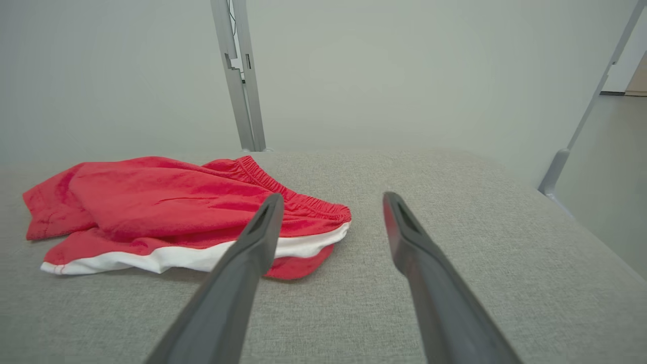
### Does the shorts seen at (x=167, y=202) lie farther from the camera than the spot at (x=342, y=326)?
Yep

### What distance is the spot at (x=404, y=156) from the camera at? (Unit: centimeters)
~44.2 cm

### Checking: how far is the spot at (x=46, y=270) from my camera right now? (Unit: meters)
~0.214 m

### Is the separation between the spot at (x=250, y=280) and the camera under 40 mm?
Nope

